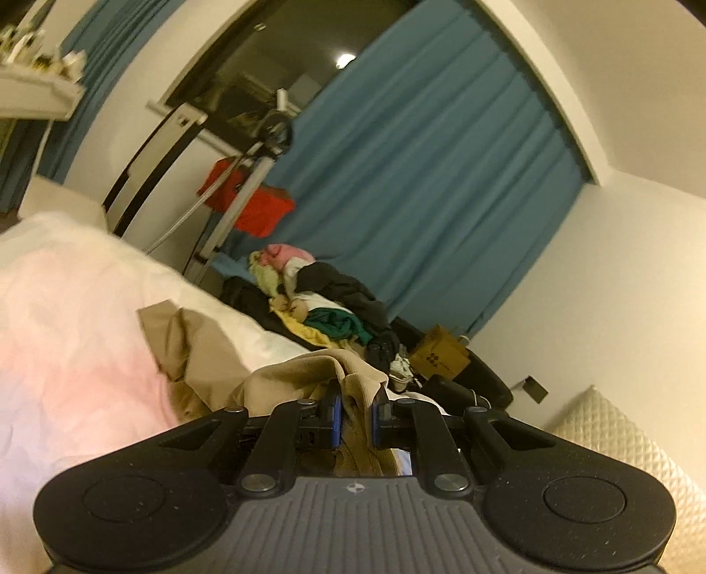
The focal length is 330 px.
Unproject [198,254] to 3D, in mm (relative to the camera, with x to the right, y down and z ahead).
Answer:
(-518, -168, 994)

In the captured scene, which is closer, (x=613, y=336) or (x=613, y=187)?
(x=613, y=336)

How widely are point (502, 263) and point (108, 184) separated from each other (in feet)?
7.833

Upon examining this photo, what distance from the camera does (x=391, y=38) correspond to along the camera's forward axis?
121.4 cm

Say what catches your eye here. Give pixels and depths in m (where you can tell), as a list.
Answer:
- cardboard box (441, 358): 1.865 m
- tan garment (305, 375)
- red bag (256, 201)
- teal curtain (419, 177): 1.639 m

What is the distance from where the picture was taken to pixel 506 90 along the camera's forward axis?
149.7 centimetres

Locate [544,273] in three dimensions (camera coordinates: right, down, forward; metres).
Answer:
(1.300, -0.225, 2.024)

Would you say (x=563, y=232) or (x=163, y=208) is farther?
(x=563, y=232)

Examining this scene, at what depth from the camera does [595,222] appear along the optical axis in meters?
1.800

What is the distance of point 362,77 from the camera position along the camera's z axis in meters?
1.291

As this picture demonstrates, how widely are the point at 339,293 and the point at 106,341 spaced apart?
106.5cm

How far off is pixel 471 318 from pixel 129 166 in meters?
2.164

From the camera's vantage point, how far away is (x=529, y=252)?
2078mm

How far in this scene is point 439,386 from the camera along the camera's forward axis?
4.436 ft

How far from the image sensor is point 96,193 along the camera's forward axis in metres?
1.219

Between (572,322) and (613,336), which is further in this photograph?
(572,322)

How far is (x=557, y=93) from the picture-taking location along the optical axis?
58.73 inches

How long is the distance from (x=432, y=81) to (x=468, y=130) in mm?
345
